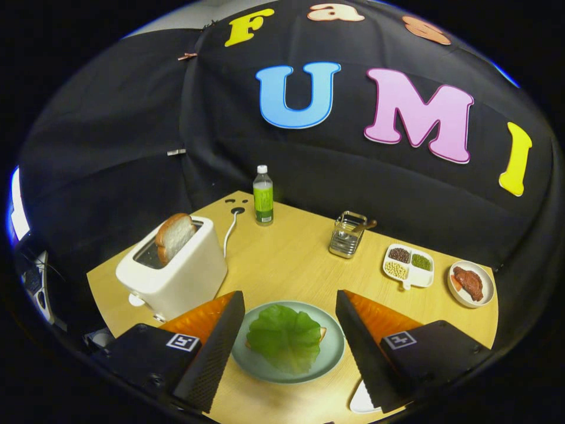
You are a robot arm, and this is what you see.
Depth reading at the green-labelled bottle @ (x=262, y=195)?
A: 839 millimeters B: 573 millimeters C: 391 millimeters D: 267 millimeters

B: 573 millimeters

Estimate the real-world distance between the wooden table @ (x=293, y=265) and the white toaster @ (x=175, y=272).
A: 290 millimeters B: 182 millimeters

A: 290 millimeters

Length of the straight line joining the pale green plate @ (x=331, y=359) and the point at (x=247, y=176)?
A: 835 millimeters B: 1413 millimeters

A: 835 millimeters

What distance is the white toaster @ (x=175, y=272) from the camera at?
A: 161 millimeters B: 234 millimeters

B: 234 millimeters

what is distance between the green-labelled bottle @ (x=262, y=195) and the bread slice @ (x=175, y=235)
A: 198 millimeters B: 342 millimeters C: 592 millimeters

B: 342 millimeters

